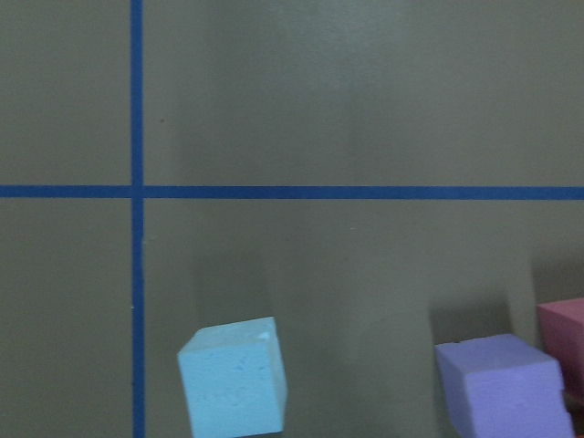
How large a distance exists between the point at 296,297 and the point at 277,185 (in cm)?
8.8

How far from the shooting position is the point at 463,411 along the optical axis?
10.72 inches

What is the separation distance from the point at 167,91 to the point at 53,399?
0.859ft

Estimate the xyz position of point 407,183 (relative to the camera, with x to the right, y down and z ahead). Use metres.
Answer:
(0.088, -0.026, 0.323)

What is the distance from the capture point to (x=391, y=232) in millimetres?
323

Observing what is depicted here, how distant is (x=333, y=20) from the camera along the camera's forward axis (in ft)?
1.068

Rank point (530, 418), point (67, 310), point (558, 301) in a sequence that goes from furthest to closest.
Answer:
point (67, 310)
point (558, 301)
point (530, 418)

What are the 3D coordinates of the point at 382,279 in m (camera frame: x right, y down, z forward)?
(0.069, 0.048, 0.323)

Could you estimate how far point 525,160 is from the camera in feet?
1.043

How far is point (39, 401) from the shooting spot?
0.336 m

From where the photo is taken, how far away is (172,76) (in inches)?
13.07

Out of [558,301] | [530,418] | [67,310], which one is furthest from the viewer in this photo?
[67,310]

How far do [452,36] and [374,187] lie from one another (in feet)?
0.425

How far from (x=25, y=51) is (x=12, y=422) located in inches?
11.82

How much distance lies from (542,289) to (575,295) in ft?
0.080

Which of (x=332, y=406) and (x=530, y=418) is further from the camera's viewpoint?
(x=332, y=406)

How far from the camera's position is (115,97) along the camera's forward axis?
13.17 inches

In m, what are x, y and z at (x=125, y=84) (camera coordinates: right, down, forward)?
(-0.132, -0.106, 0.334)

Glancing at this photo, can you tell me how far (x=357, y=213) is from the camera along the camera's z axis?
325mm

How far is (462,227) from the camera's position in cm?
32.0

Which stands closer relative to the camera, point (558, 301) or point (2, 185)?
point (558, 301)

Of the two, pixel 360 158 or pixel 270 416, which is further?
pixel 360 158

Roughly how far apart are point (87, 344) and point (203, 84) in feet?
0.742
